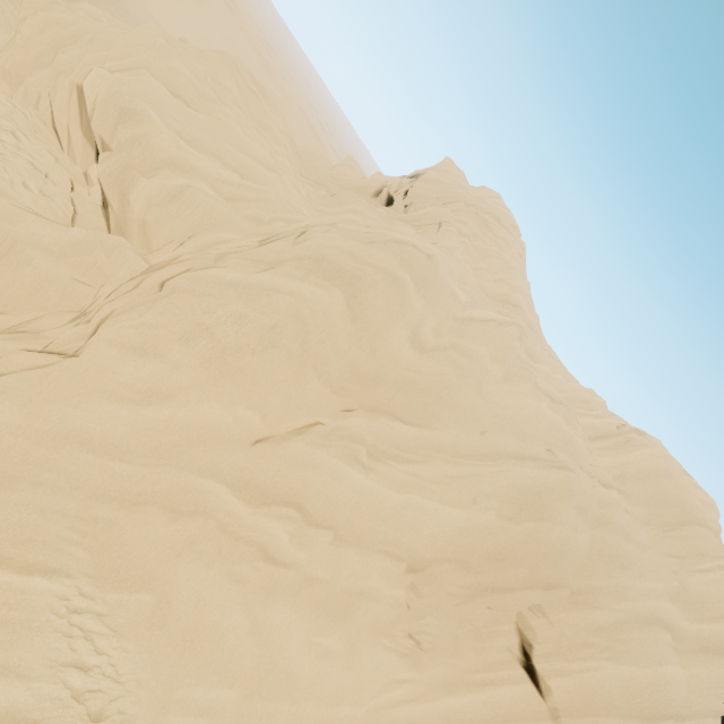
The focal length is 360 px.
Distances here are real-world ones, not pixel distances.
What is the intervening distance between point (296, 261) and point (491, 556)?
915cm

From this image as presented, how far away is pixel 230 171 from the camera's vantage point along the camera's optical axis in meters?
11.5

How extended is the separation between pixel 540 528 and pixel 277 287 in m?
9.30

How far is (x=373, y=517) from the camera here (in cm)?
872

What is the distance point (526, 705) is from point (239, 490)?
10773mm

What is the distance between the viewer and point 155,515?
20.9ft

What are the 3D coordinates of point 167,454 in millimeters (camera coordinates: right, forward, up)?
(-3651, 6812, -1735)

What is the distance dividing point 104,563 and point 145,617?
112 cm

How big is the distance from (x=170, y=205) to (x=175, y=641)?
10.6 m

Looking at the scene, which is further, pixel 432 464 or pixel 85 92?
pixel 85 92

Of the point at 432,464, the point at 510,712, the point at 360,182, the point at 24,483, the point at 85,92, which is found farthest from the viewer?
the point at 360,182

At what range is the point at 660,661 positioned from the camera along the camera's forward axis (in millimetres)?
10656

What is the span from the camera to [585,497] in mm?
11305

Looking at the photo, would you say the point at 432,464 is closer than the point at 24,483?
No

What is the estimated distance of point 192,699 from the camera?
19.8ft

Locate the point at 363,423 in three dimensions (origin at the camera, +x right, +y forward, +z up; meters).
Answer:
(0.04, 8.97, -1.53)

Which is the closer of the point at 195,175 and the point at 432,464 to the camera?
the point at 432,464

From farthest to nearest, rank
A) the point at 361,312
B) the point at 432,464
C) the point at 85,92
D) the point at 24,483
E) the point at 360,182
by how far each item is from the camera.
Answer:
the point at 360,182 → the point at 85,92 → the point at 432,464 → the point at 361,312 → the point at 24,483

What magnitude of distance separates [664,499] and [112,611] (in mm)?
16998

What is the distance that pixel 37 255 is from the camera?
9359mm

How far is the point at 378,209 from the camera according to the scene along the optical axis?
16.4 meters

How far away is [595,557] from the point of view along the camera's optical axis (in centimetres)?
1133

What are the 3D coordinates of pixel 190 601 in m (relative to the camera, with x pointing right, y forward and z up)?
(-3.03, 6.40, -4.23)
